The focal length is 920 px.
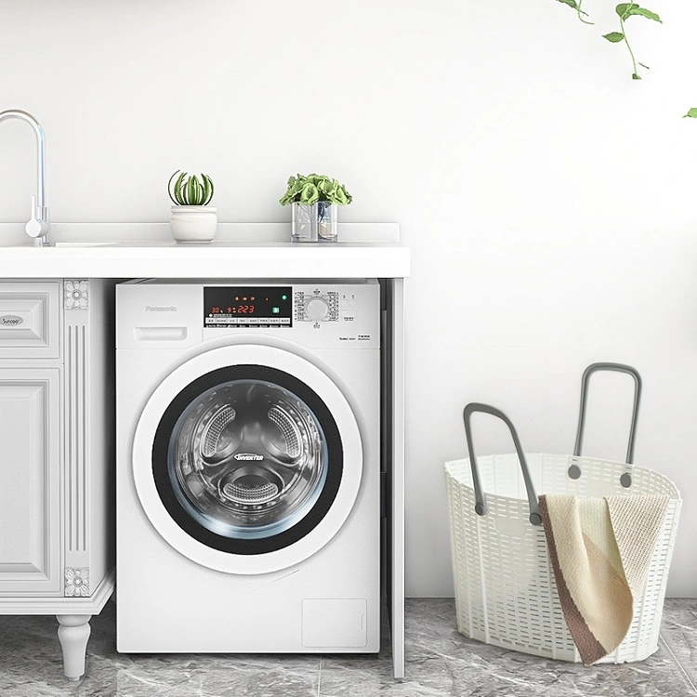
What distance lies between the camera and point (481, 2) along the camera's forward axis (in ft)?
8.23

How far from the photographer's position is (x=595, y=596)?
2061 millimetres

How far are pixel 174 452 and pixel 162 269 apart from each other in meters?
0.42

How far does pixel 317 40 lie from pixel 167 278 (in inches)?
34.1

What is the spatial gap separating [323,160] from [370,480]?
3.16 ft

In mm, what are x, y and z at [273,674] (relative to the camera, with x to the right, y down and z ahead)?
(-169, 736, 2078)

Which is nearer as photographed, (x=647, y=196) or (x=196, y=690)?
(x=196, y=690)

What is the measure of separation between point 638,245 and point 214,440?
4.31 ft

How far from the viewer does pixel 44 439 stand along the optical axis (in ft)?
6.58

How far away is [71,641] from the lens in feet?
6.72

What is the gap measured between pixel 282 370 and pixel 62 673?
859 millimetres

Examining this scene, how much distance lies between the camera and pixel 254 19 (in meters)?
2.53

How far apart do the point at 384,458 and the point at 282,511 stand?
0.52m

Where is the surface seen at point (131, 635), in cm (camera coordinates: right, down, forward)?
(-50, 66, 212)

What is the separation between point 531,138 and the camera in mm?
2539

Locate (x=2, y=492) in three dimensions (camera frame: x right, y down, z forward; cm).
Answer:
(-76, 31, 201)

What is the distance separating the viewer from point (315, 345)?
2.04m

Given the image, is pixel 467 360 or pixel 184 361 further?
pixel 467 360

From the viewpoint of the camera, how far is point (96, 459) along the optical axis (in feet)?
6.70

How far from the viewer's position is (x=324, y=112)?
8.36ft

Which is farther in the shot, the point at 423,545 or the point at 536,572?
the point at 423,545
